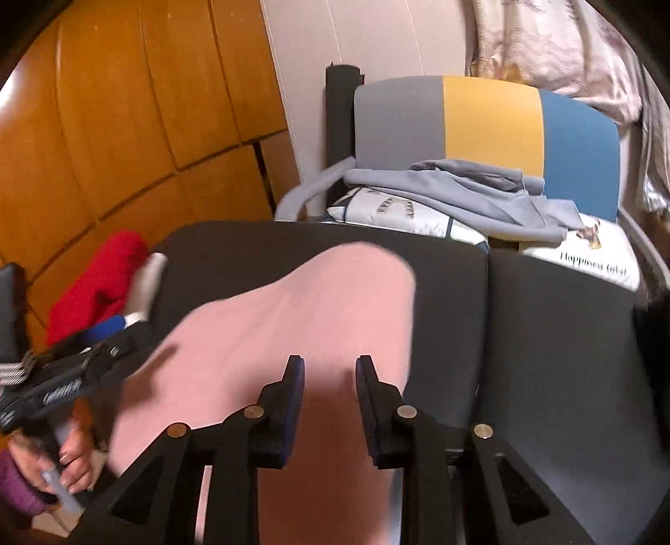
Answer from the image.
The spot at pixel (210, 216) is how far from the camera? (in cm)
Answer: 101.5 centimeters.
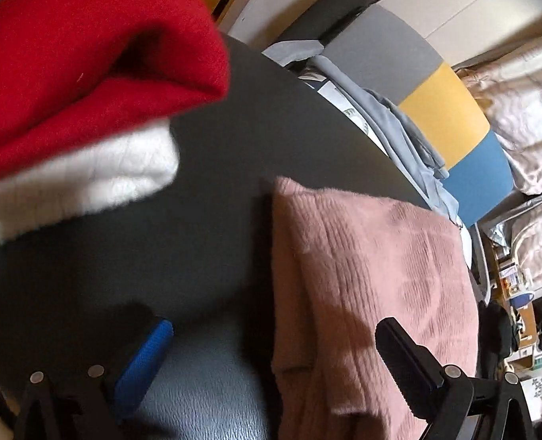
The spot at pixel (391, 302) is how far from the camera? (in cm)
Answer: 14.5 centimeters.
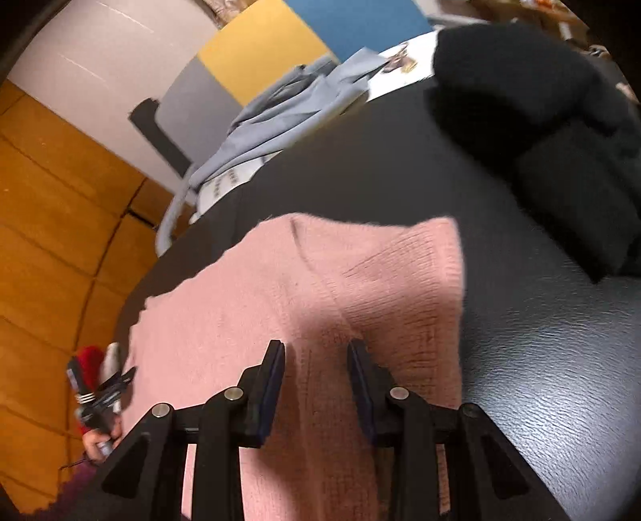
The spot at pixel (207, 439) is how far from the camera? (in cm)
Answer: 5.3 centimeters.
